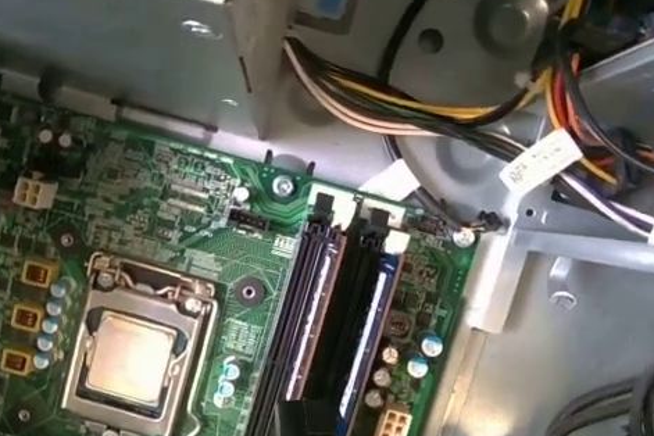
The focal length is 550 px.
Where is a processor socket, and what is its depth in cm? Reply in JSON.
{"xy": [149, 320], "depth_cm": 21.3}
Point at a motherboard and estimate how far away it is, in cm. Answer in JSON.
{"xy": [114, 289], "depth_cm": 21.4}
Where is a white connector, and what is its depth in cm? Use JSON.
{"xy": [34, 192], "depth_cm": 20.6}
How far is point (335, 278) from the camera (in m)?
0.19
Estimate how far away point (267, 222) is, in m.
0.21
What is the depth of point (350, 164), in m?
0.22
